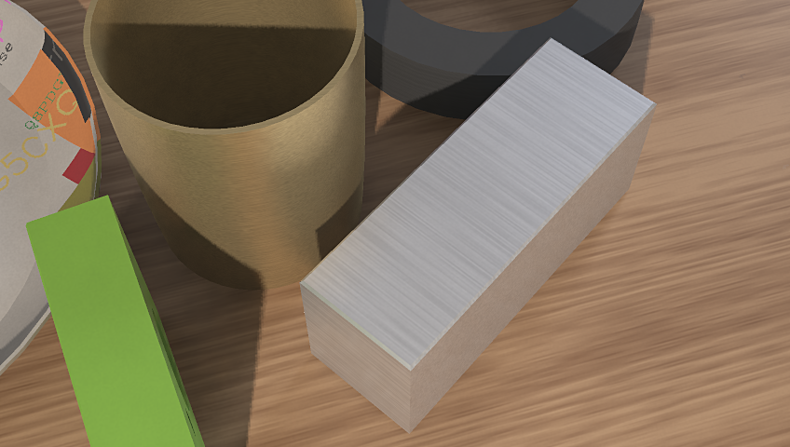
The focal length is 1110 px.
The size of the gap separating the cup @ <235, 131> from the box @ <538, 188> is 0.6 inches.
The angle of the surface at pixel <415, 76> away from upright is 0 degrees.
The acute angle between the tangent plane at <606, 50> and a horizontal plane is 90 degrees.
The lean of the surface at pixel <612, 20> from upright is 90 degrees.
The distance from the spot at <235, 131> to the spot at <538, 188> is 3.4 inches.
